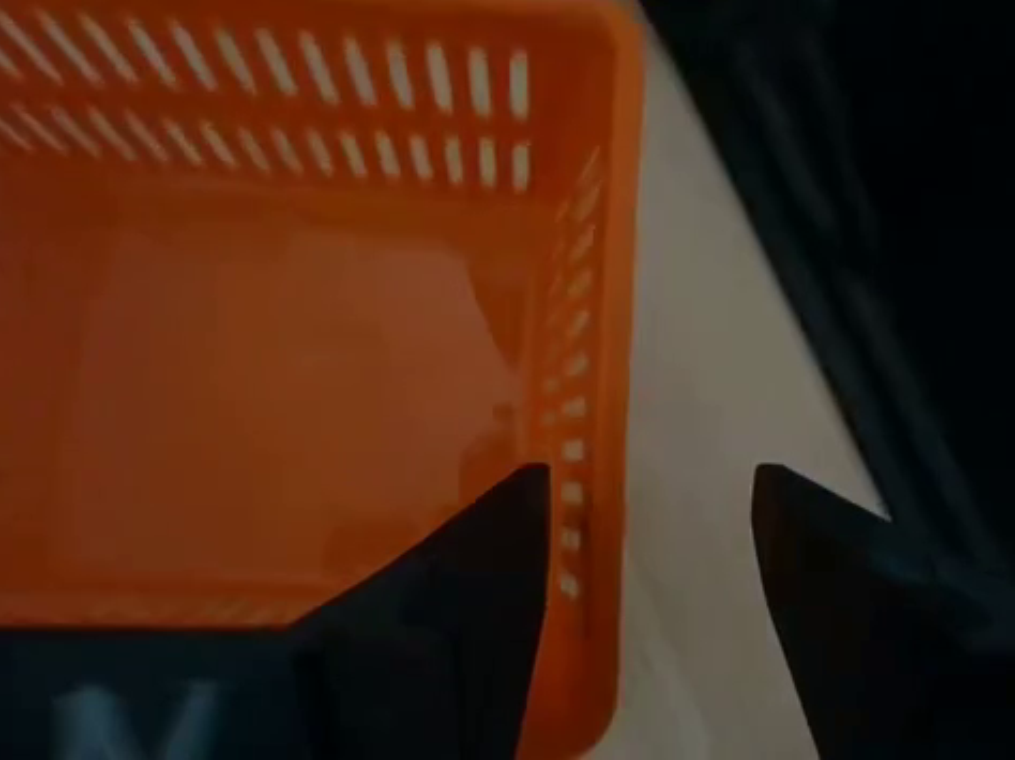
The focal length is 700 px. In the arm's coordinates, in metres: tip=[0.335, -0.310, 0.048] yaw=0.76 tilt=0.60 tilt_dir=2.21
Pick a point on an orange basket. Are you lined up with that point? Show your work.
Orange basket: pixel (232, 375)
Spot straight below the gripper: (623, 519)
Error right in the picture ≈ -0.091 m
Error up in the picture ≈ 0.032 m
Picture right, in the arm's axes = (cos(yaw), sin(yaw)) = (cos(0.76), sin(0.76)) = (0.725, 0.689)
Picture up, in the arm's axes = (-sin(yaw), cos(yaw)) = (-0.689, 0.725)
Move = error right × picture right + error up × picture up = -0.091 × (0.725, 0.689) + 0.032 × (-0.689, 0.725) = (-0.088, -0.039) m
New position = tip + move = (0.335, -0.310) + (-0.088, -0.039) = (0.247, -0.349) m
Length of the move = √((-0.088)² + (-0.039)²) = 0.096 m
Lined up (within 0.02 m)? 0.096 ≥ 0.02, so no
